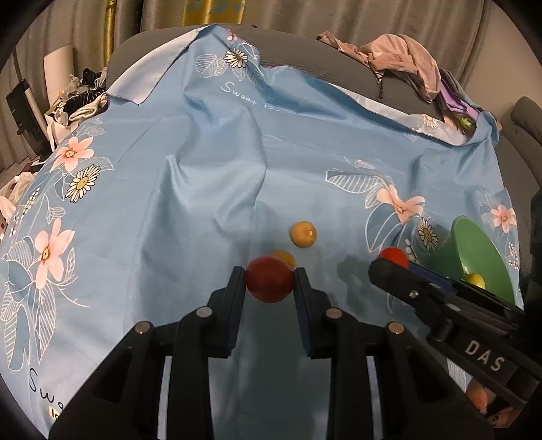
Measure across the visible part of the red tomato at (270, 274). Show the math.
True span ≈ 2.7 cm
Edges: (270, 256), (270, 303)
Apparent span = 303 - 256 = 47 px
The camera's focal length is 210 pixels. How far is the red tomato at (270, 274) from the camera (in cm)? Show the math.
Depth = focal length × true span / apparent span = 210 × 2.7 / 47 = 12.1 cm
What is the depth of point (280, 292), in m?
0.111
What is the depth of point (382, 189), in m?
0.263
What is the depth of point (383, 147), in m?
0.416
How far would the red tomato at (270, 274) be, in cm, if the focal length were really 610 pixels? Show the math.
Depth = focal length × true span / apparent span = 610 × 2.7 / 47 = 35.0 cm
